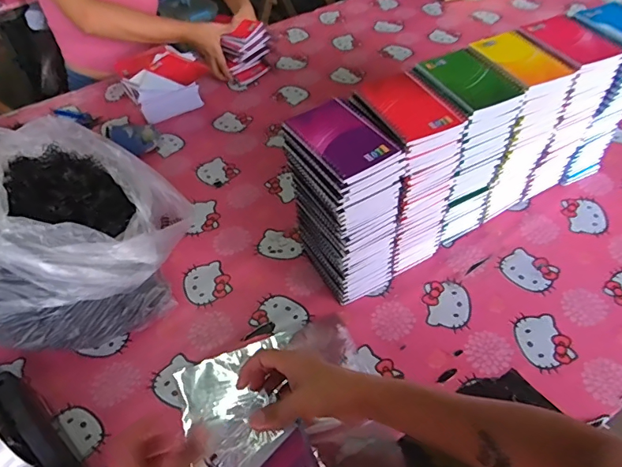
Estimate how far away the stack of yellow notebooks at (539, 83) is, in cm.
74.0
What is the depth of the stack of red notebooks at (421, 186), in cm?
68.4
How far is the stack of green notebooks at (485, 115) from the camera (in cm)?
71.6
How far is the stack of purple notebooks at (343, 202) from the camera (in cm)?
65.2
